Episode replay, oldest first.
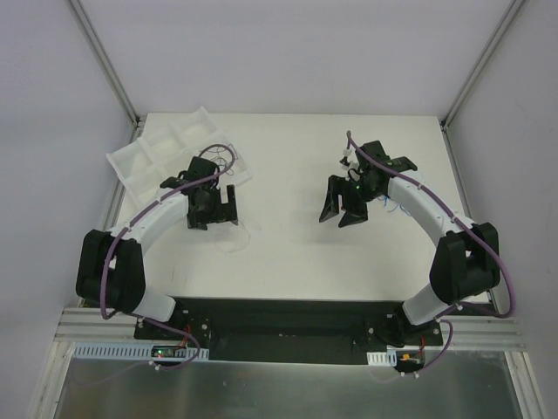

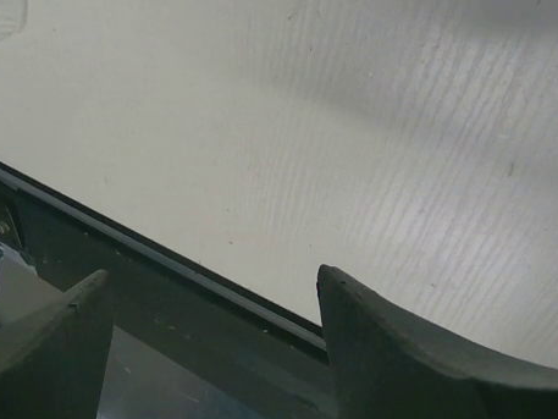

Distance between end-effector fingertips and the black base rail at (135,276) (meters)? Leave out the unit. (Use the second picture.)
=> 0.299
